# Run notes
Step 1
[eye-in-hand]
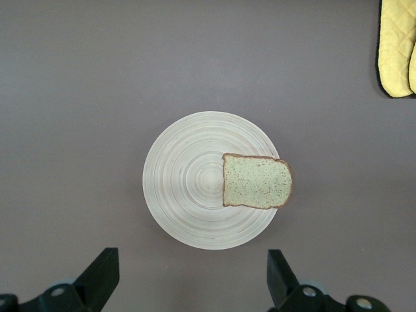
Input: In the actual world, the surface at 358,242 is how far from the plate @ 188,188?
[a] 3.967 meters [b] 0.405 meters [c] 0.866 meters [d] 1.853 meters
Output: b
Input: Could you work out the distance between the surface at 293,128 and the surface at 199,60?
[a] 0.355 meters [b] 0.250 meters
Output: b
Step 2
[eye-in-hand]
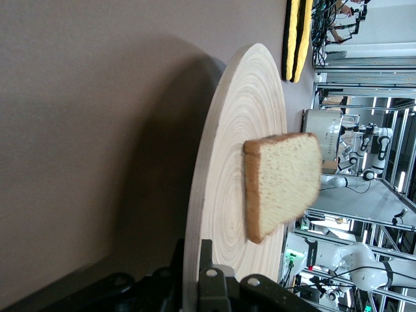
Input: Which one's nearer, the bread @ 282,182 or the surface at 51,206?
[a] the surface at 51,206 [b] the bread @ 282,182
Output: a
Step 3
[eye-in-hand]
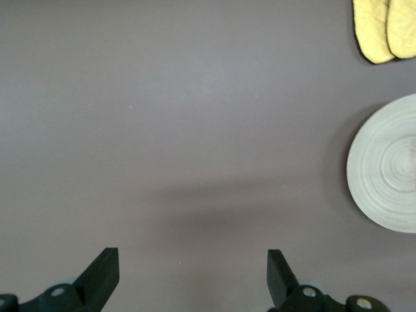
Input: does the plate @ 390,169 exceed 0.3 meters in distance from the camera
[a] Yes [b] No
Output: a
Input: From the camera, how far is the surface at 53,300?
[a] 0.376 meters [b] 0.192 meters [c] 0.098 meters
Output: c
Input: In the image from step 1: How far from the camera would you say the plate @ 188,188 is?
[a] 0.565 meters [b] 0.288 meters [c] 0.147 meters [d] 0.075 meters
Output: a
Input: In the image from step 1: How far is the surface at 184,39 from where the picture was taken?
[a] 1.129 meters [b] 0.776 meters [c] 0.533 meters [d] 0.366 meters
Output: c
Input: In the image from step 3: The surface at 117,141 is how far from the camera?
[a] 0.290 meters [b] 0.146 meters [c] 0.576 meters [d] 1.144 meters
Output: c
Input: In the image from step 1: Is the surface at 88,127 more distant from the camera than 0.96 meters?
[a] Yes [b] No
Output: b
